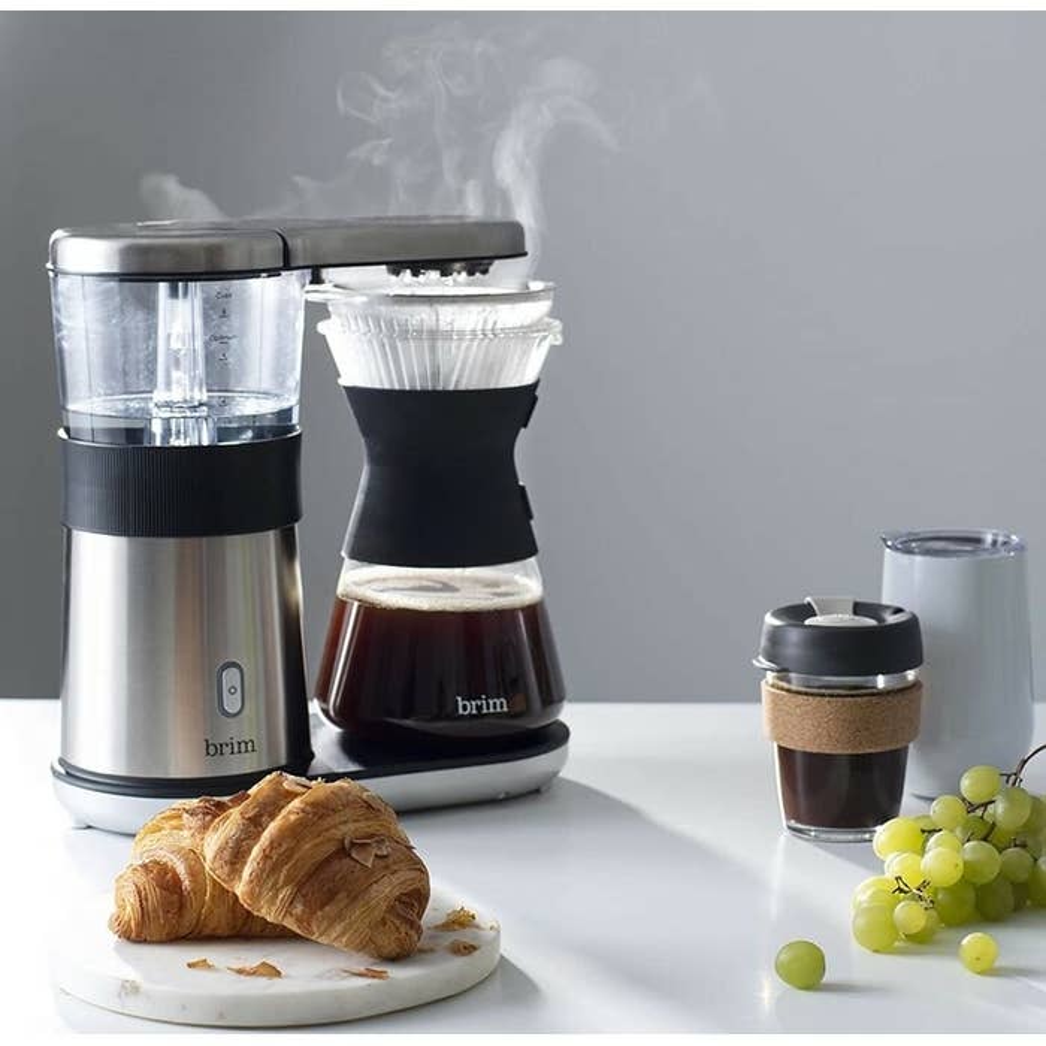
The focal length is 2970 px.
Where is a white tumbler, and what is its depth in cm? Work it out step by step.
Location: (966, 650)
Edges: (957, 531), (957, 791)
Apparent span = 791 - 531 = 260 px
Physical span: about 15.2 cm
Distance = focal length * physical span / apparent span = 2970 * 15.2 / 260 = 173.6 cm
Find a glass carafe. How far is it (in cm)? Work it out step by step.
Location: (440, 519)
Edges: (435, 752), (440, 281)
Apparent span = sqrt((440 - 435)^2 + (752 - 281)^2) = 471 px
Physical span: about 27.7 cm
Distance = focal length * physical span / apparent span = 2970 * 27.7 / 471 = 174.7 cm
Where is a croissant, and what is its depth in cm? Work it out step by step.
Location: (323, 865)
Edges: (221, 815), (422, 913)
Apparent span = sqrt((422 - 221)^2 + (913 - 815)^2) = 224 px
Physical span: about 10.9 cm
Distance = focal length * physical span / apparent span = 2970 * 10.9 / 224 = 144.5 cm
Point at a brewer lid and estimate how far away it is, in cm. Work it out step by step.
Location: (281, 247)
Edges: (48, 256), (523, 238)
Apparent span = sqrt((523 - 48)^2 + (256 - 238)^2) = 475 px
Physical span: about 27.0 cm
Distance = focal length * physical span / apparent span = 2970 * 27.0 / 475 = 168.8 cm
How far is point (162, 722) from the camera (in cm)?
167.1
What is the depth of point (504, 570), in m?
1.776
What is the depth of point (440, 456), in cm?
174.4
